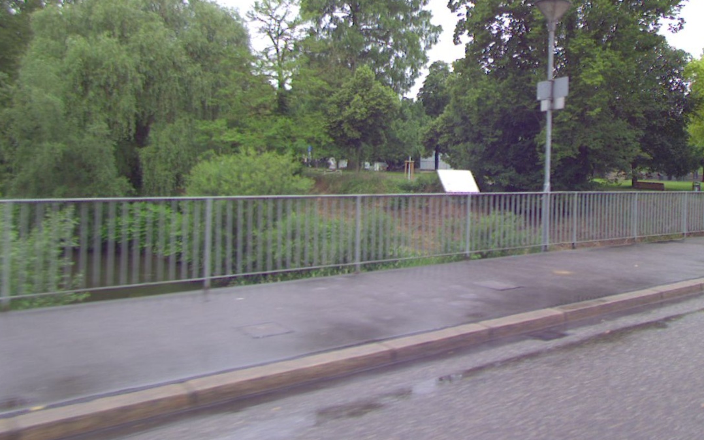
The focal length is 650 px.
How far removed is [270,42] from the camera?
174 feet

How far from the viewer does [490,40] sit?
122ft

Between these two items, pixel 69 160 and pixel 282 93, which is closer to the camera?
pixel 69 160

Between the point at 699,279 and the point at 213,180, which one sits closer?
the point at 699,279

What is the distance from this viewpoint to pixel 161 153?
50.0 meters

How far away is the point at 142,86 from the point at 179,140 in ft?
17.7

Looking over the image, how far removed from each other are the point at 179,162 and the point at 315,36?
15.9m

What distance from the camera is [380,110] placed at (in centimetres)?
5082

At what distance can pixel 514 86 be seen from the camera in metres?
34.7

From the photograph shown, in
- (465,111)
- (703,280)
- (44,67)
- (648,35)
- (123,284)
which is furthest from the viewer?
(44,67)

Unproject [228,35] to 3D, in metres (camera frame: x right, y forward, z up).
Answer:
(-10.08, 53.96, 14.71)

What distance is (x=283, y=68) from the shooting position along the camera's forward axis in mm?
51735

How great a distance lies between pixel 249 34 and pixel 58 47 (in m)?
14.7

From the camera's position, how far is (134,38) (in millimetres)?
51195

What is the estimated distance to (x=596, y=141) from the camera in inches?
1259

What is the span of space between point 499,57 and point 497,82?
5177 millimetres

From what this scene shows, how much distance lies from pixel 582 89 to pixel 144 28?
109ft

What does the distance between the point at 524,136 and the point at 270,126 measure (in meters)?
20.9

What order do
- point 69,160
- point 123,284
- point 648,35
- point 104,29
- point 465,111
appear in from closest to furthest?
point 123,284, point 648,35, point 465,111, point 69,160, point 104,29

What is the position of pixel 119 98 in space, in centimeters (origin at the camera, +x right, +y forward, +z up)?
(-1678, 4885, 861)

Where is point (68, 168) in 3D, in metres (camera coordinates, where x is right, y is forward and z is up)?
(-19.55, 47.50, 3.60)

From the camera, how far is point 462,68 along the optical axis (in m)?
37.9
